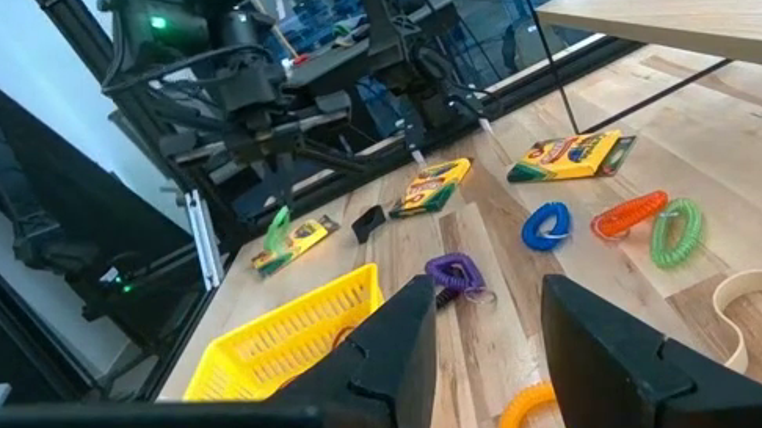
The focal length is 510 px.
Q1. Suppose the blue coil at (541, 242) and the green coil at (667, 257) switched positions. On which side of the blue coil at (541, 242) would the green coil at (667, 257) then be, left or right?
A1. left

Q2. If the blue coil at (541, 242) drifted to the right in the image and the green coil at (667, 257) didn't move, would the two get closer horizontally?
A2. yes

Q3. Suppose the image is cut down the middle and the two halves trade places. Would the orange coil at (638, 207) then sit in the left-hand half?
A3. yes

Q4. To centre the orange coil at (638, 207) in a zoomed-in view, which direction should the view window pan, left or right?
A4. right

